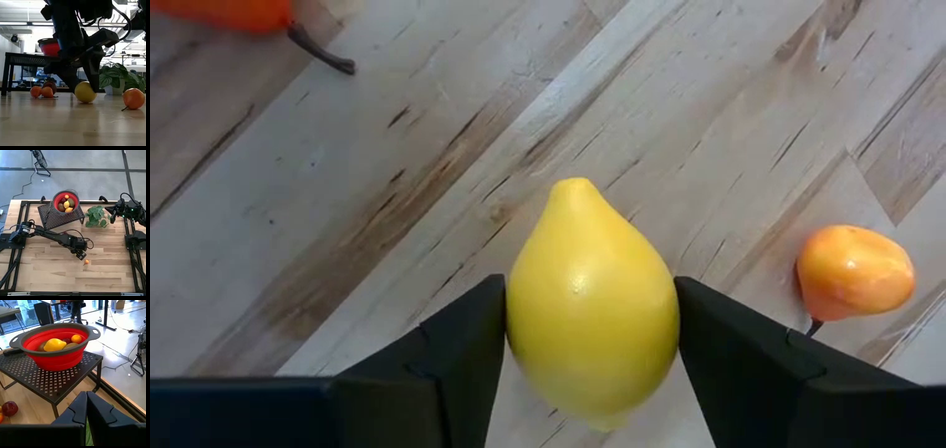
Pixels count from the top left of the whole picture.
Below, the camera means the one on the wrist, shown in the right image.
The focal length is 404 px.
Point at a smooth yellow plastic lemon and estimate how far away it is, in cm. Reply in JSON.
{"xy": [592, 312], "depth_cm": 8.4}
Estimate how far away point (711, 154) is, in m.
0.13
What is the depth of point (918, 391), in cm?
4.0
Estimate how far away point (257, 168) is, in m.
0.10
